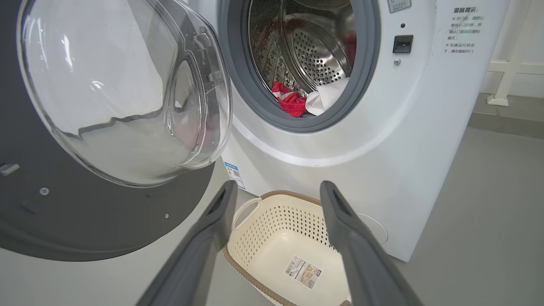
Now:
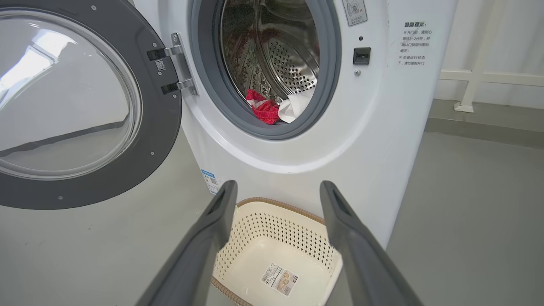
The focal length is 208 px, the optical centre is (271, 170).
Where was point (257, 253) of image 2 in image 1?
[280, 245]
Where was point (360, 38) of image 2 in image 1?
[402, 25]
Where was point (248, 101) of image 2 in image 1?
[274, 93]
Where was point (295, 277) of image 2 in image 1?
[318, 271]
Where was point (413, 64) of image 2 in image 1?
[461, 53]
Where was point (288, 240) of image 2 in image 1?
[311, 234]
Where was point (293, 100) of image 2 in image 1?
[322, 92]
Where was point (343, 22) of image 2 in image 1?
[384, 8]
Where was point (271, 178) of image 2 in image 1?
[297, 171]
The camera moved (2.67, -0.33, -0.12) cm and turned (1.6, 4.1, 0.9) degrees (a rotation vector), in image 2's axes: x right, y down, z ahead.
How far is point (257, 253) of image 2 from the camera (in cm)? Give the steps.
Match in image 1: (280, 245)
Lens distortion: small
With the camera's turn undone = (280, 245) rotated by (-1.6, -4.1, -0.9) degrees = (266, 252)
Shift in x = 266 - 257 = 9 px, too small to triangulate
Depth by eye ≈ 60.6 cm
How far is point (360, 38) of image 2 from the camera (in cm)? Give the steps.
Match in image 1: (402, 25)
Lens distortion: too large to triangulate
Depth by eye ≈ 28.1 cm
